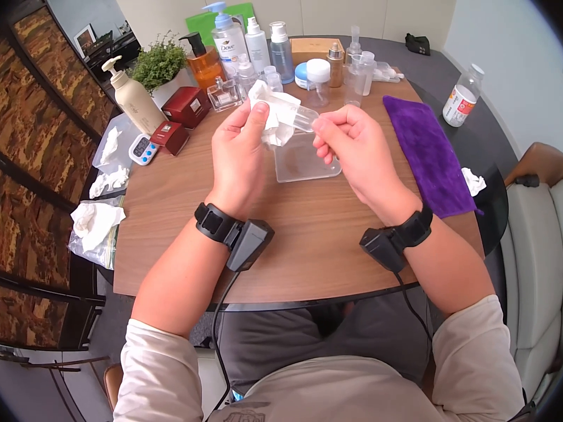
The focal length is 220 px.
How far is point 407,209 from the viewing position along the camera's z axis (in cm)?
22.5

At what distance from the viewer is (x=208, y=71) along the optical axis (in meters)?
0.405

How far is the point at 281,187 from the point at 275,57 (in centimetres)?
31.9

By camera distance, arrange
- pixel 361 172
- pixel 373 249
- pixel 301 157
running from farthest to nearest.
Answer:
pixel 301 157
pixel 373 249
pixel 361 172

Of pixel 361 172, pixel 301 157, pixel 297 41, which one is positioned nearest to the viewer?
pixel 361 172

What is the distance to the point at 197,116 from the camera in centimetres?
43.7

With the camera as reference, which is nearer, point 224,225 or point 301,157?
point 224,225

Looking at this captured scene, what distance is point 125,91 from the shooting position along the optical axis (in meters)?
0.302

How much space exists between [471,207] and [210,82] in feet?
2.061

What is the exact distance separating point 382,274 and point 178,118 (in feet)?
1.679

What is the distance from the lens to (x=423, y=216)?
0.224 m

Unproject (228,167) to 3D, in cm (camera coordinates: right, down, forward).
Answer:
(-6.4, -5.2, 25.2)

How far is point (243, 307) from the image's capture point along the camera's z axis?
14.73 inches

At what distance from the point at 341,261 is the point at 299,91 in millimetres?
383

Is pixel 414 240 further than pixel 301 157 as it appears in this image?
No

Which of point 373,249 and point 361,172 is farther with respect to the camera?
point 373,249

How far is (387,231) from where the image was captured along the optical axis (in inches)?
9.74

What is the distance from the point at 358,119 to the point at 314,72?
20.0 cm

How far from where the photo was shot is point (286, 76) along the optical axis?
0.454 meters

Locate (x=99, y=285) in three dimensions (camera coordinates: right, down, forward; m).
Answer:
(-1.138, 0.468, 0.945)

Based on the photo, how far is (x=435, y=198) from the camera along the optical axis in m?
0.315

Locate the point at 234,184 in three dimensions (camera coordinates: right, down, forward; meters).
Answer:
(-0.056, -0.032, 0.252)

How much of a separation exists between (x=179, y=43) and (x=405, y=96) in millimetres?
578
